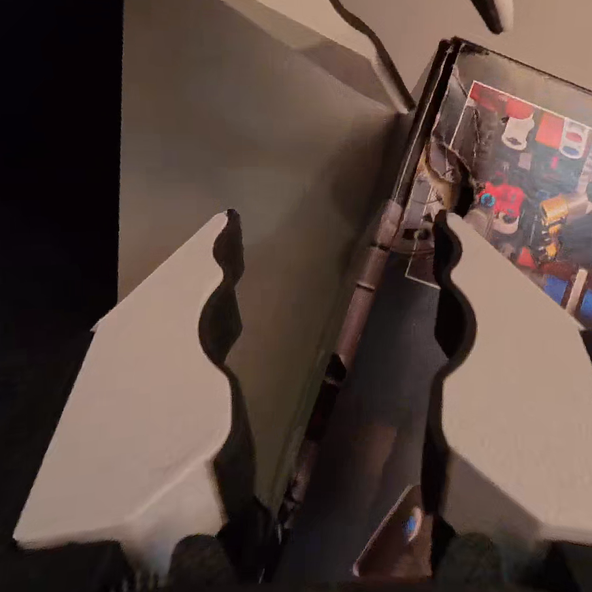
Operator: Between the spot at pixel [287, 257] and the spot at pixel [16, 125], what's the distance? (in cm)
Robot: 17.1
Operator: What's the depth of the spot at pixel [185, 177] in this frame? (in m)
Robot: 0.214
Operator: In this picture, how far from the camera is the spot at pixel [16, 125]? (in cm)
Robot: 28.1
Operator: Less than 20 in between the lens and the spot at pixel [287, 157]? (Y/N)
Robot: Y.
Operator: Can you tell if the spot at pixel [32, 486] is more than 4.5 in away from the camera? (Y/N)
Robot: N.
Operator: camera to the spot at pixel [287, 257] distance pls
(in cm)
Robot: 21.7
